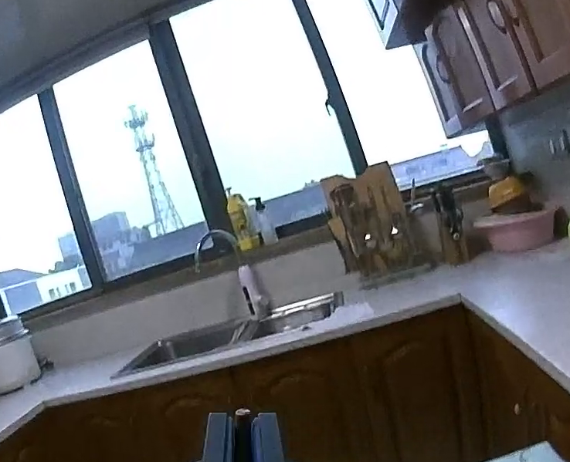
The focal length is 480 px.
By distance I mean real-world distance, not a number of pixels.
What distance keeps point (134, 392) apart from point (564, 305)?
1.25 metres

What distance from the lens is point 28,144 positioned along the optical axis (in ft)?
7.09

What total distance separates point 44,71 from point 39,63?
0.171 ft

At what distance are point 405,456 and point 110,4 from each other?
2.13 meters

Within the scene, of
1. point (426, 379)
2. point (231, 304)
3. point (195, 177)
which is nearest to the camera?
point (426, 379)

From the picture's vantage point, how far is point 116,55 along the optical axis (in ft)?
6.95

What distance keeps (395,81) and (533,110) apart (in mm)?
643

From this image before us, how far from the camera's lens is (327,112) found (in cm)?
205.4

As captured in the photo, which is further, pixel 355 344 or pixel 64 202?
pixel 64 202

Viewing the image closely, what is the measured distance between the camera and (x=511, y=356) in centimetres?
93.2

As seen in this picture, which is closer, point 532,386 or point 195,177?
point 532,386

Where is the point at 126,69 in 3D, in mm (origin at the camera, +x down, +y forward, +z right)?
(-805, 2122, -738)

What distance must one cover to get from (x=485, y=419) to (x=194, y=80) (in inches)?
71.36

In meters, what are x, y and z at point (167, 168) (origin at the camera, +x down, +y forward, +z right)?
(-0.293, 2.119, -0.525)

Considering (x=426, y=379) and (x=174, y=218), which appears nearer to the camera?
(x=426, y=379)

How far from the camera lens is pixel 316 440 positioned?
53.10 inches

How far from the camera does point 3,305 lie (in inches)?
85.92

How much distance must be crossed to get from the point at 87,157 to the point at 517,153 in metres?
1.95

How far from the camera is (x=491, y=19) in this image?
3.384 ft

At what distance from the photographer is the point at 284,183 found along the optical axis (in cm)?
207.4

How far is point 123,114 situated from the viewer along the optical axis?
83.83 inches

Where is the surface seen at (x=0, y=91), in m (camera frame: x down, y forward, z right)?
(-0.795, 2.112, -1.455)

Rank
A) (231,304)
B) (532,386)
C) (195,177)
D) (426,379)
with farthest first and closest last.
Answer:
(195,177)
(231,304)
(426,379)
(532,386)
